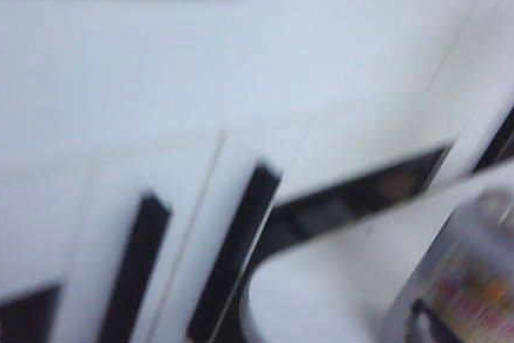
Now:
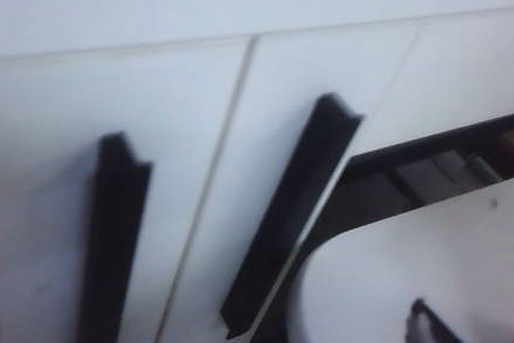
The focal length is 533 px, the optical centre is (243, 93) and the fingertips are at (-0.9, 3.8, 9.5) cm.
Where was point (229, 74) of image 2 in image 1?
[209, 151]
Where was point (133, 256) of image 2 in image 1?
[148, 279]
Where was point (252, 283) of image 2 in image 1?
[213, 302]
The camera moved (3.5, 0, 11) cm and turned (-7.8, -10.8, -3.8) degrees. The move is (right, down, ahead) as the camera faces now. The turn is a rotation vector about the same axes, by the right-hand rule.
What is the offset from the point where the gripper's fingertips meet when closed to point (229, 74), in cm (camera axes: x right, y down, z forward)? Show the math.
In image 1: (209, 151)
Lens distortion: small
With the camera's turn undone = (209, 151) rotated by (7.8, 10.8, 3.8) degrees = (308, 79)
Disparity in x = 308 - 229 = 79 px
Pixels from centre = 308 - 243 = 65 px
Depth = (focal length × move right - pixels from centre × move ahead) / disparity = (533 × 3.5 - 65 × 11) / 79 = (1865.5 - 715) / 79 = 1150.5 / 79 = 14.6 cm
Right of the camera = (x - centre x) × depth / focal length = (229 - 243) × 14.6 / 533 = -0.4 cm
Down from the camera = (y - centre y) × depth / focal length = (74 - 93) × 14.6 / 533 = -0.5 cm
Offset = (right, down, depth) - fingertips = (-0.4, -0.5, 14.6) - (-0.9, 3.8, 9.5) = (0.5, -4.3, 5.1) cm
Would closing now pinch that exact spot? no
